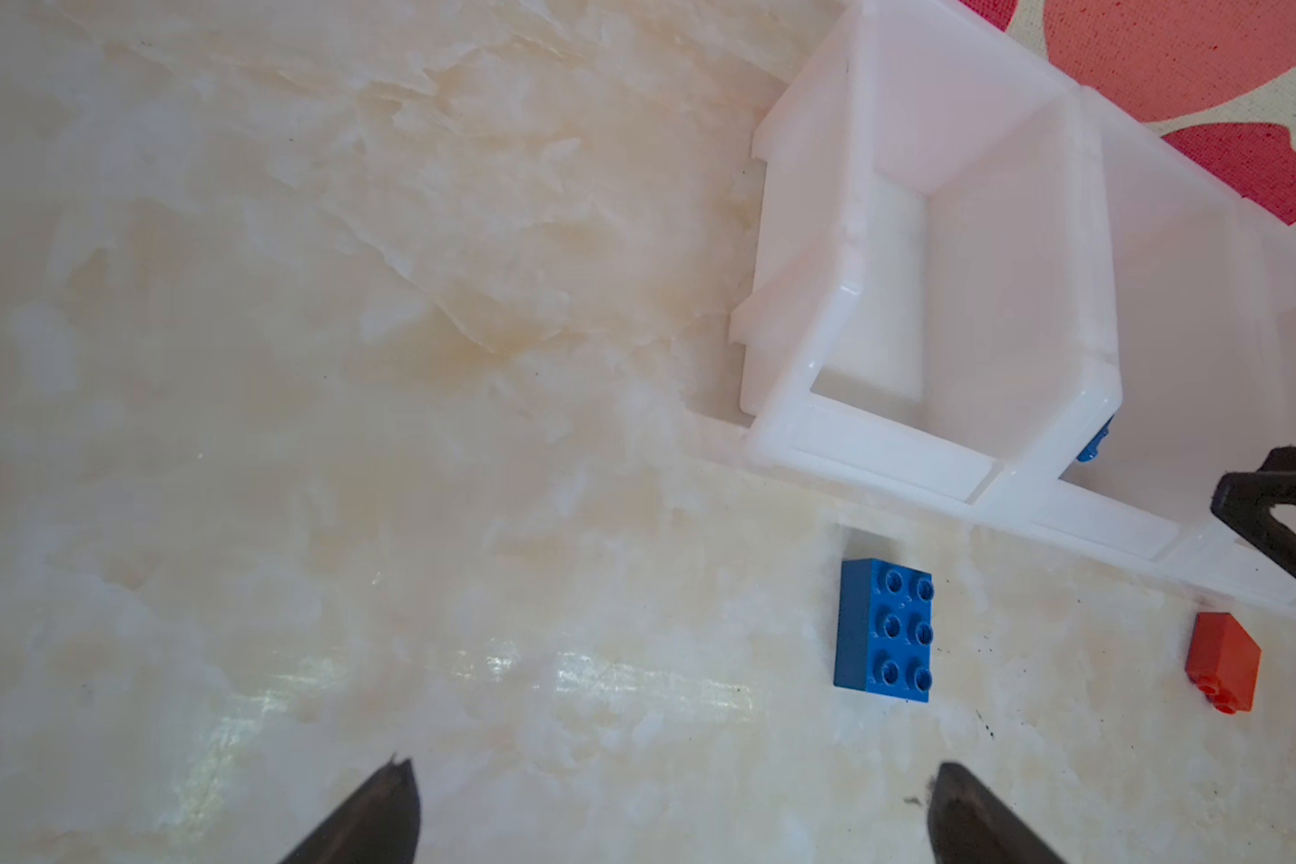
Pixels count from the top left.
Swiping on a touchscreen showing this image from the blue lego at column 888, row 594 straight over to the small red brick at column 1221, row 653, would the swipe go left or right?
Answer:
right
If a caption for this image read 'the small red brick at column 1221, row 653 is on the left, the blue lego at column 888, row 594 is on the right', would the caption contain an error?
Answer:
yes
